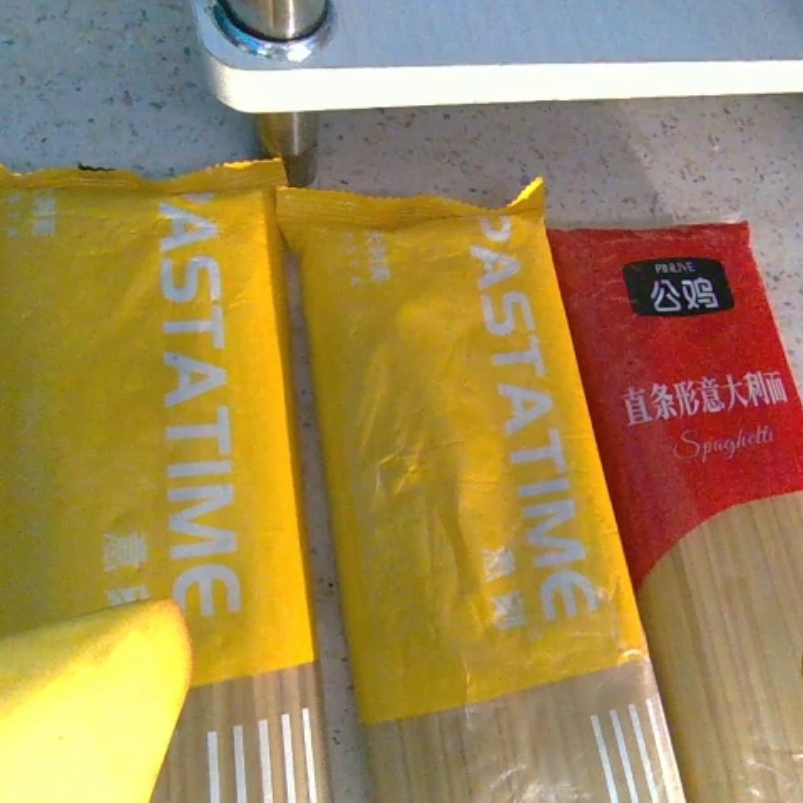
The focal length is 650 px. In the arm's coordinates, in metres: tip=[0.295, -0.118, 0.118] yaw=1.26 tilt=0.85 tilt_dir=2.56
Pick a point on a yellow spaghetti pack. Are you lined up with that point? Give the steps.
Yellow spaghetti pack: at (506, 686)
Going straight down, the gripper lands at: (401, 634)
Gap right in the image ≈ 0.027 m
Gap up in the image ≈ -0.012 m
Image right, in the arm's axes = (cos(yaw), sin(yaw)) = (cos(1.26), sin(1.26)) = (0.306, 0.952)
Image up, in the arm's axes = (-sin(yaw), cos(yaw)) = (-0.952, 0.306)
Move = gap right * image right + gap up * image up = 0.027 * (0.306, 0.952) + (-0.012) * (-0.952, 0.306) = (0.020, 0.022) m
Target = tip + move = (0.295, -0.118) + (0.020, 0.022) = (0.315, -0.096) m
Distance to move = sqrt(0.020^2 + 0.022^2) = 0.030 m
Lined up (within 0.02 m)? 0.030 >= 0.02, so no
